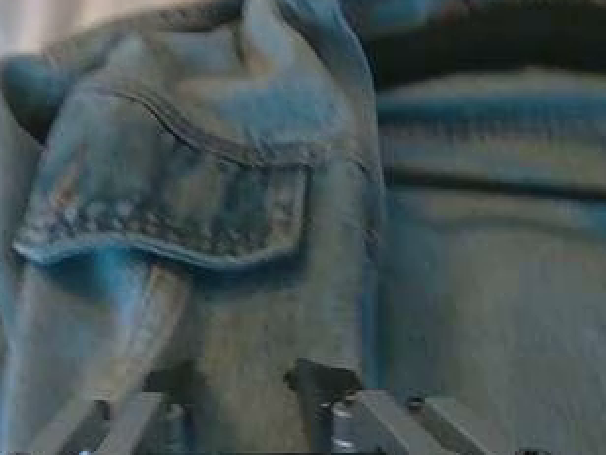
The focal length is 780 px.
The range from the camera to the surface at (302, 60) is 0.297 meters.
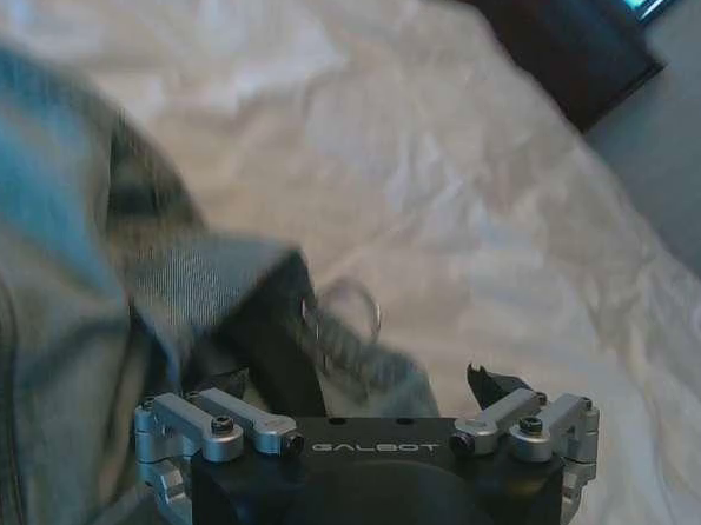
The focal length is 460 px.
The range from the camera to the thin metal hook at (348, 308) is 0.375 meters.
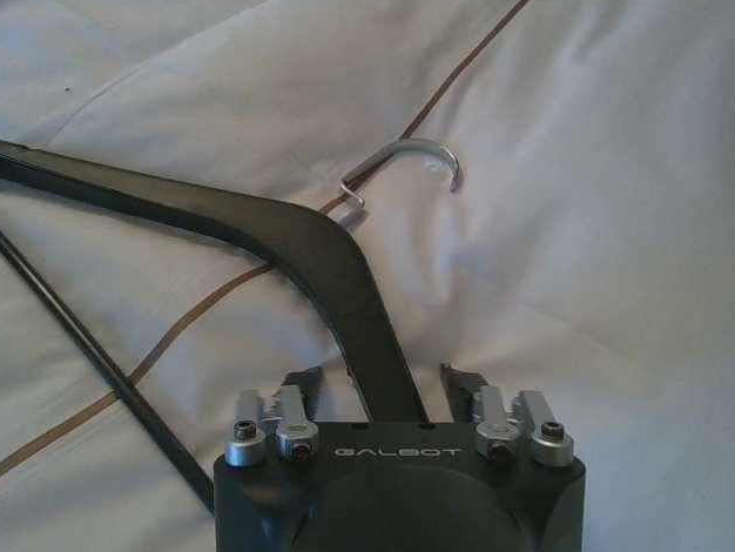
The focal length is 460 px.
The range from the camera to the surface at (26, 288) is 0.242 meters.
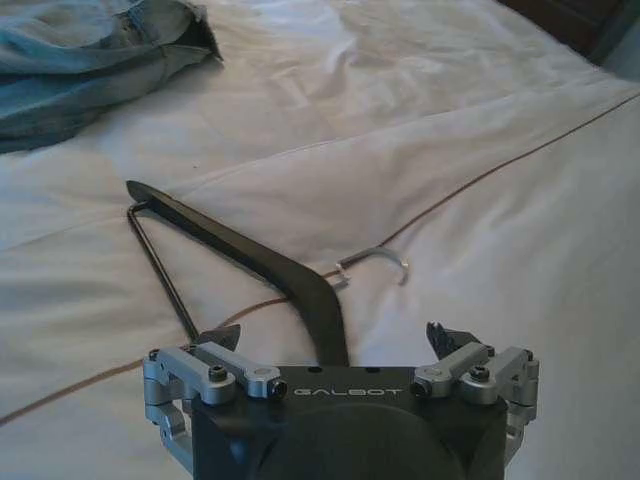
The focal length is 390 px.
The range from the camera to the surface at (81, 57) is 0.473 meters.
